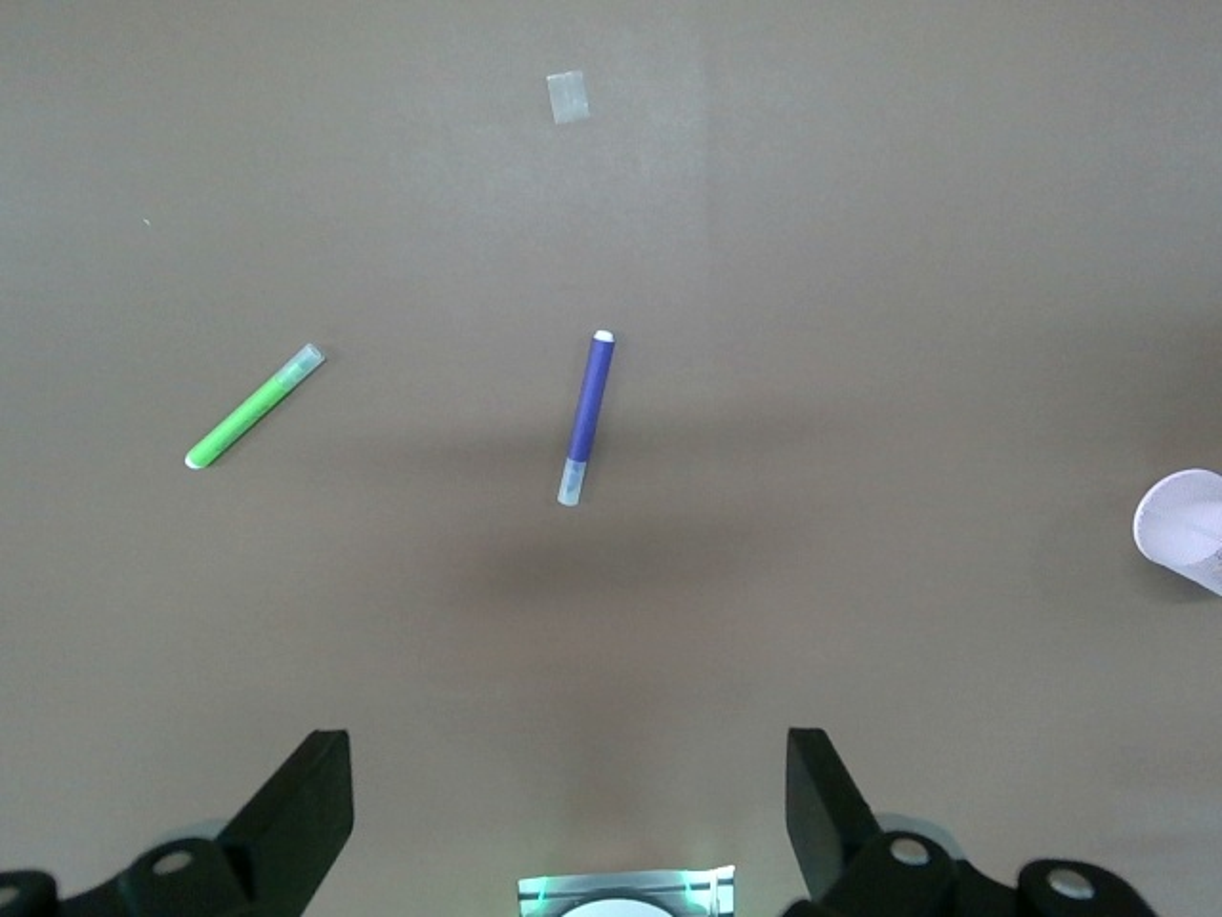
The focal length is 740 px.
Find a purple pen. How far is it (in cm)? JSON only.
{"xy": [604, 342], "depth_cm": 52.5}
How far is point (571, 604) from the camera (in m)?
0.589
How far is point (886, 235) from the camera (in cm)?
51.9
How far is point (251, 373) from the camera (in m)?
0.534
